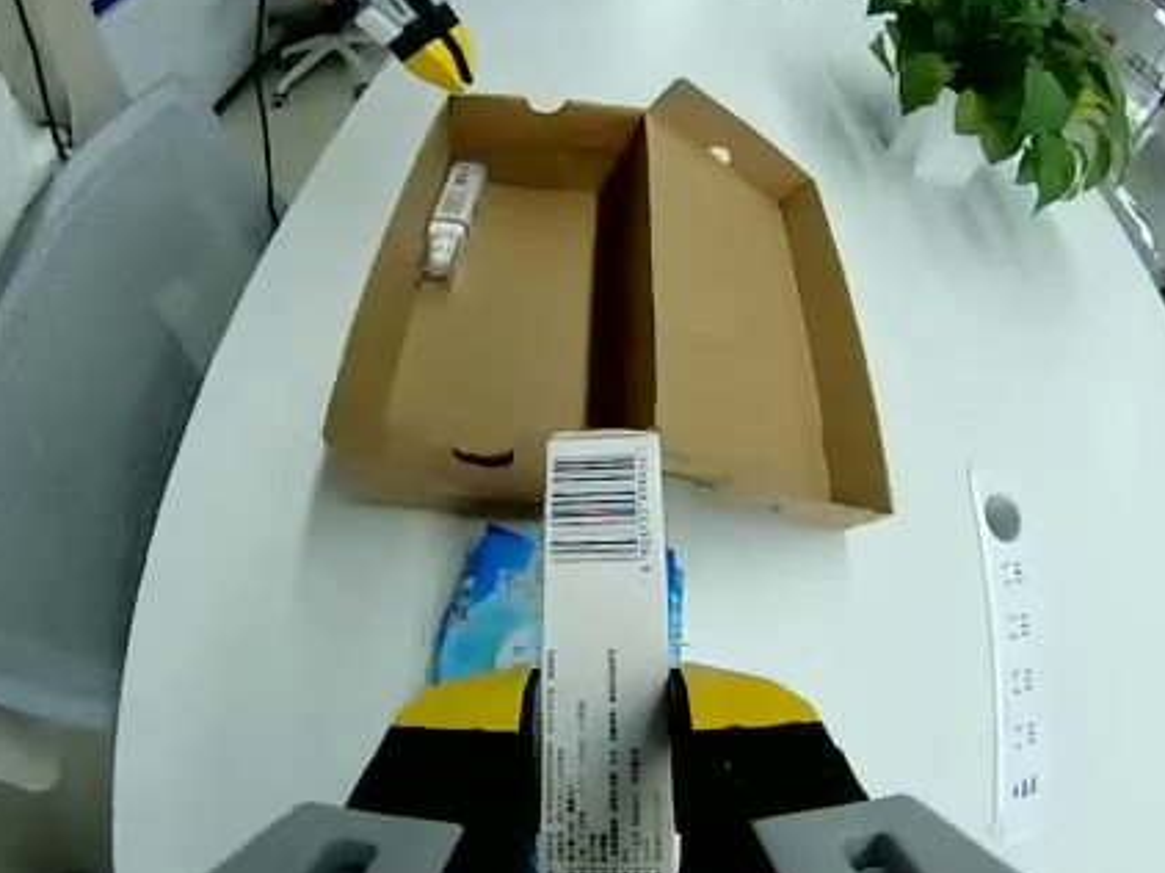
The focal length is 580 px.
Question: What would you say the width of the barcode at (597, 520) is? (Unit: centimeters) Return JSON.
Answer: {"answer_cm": 2.3}

